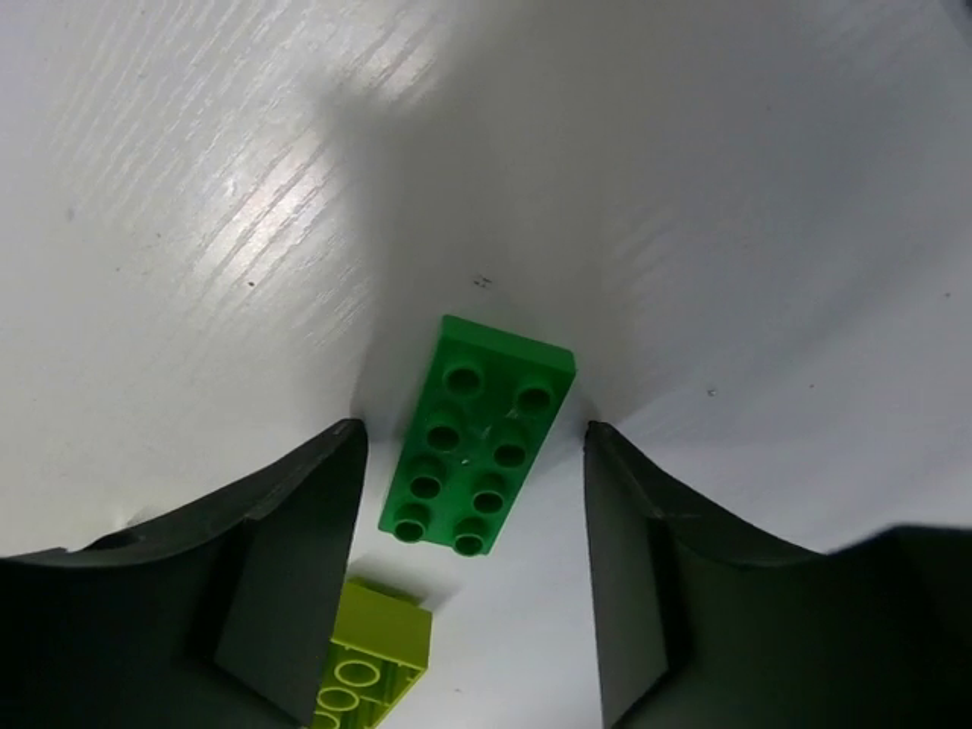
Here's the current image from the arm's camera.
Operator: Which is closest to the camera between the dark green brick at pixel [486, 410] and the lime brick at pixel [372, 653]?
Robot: The dark green brick.
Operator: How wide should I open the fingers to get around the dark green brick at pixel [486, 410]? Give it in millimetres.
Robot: 30 millimetres.
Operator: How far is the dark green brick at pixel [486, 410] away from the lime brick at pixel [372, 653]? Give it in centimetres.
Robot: 8 centimetres.
